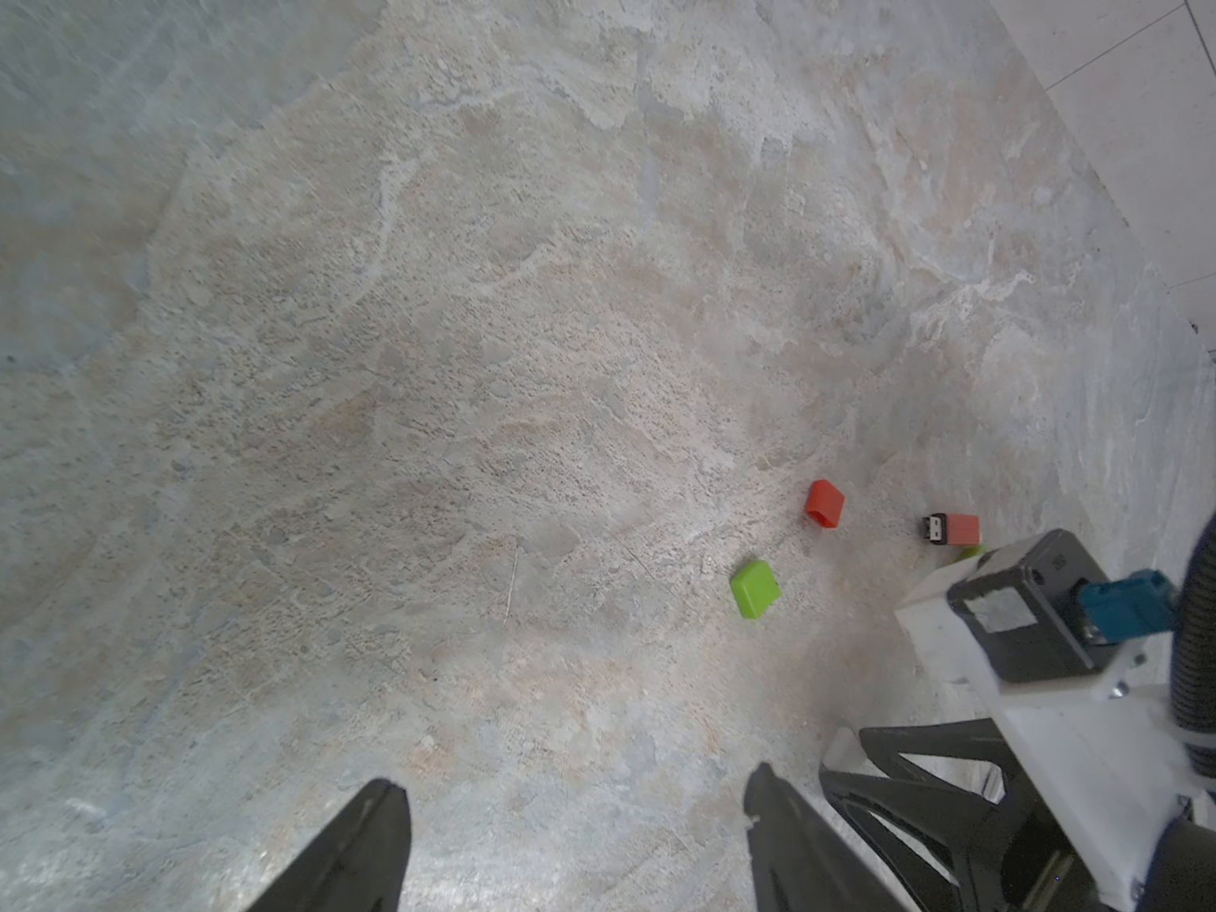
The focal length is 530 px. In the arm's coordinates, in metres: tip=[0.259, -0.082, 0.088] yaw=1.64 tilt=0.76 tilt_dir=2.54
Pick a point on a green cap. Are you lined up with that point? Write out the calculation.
Green cap: pixel (756, 588)
Where the gripper would land if it went straight down: (456, 699)
Error right in the picture ~ 0.120 m
Error up in the picture ~ 0.027 m
Picture right, in the arm's axes = (cos(yaw), sin(yaw)) = (cos(1.64), sin(1.64)) = (-0.069, 0.998)
Picture up, in the arm's axes = (-sin(yaw), cos(yaw)) = (-0.998, -0.069)
Move = error right * picture right + error up * picture up = 0.120 * (-0.069, 0.998) + 0.027 * (-0.998, -0.069) = (-0.035, 0.118) m
Target = tip + move = (0.259, -0.082) + (-0.035, 0.118) = (0.224, 0.036) m
Distance to move = sqrt((-0.035)**2 + 0.118**2) = 0.123 m
Lined up (within 0.02 m)? 0.123 >= 0.02, so no
